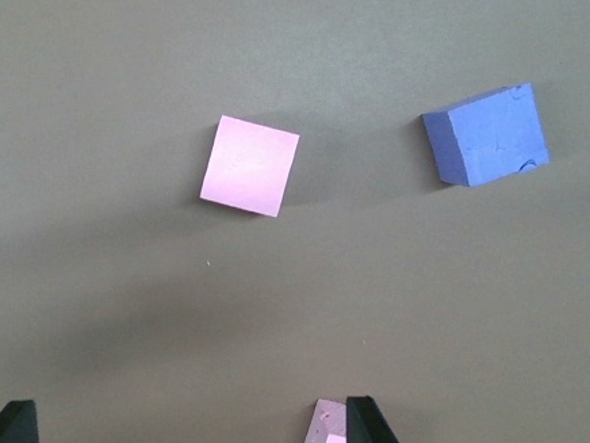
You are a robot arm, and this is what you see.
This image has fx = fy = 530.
The gripper should line up with the pink block located at column 253, row 156. Does that mean moving down or up in the image?
Up
To bring the purple block located at column 485, row 137 to the pink block located at column 253, row 156, should the robot move it toward the left or the right side of the image?
Left
Which vertical direction, in this photo, should the gripper move to close the distance between itself and the purple block located at column 485, row 137?
Up
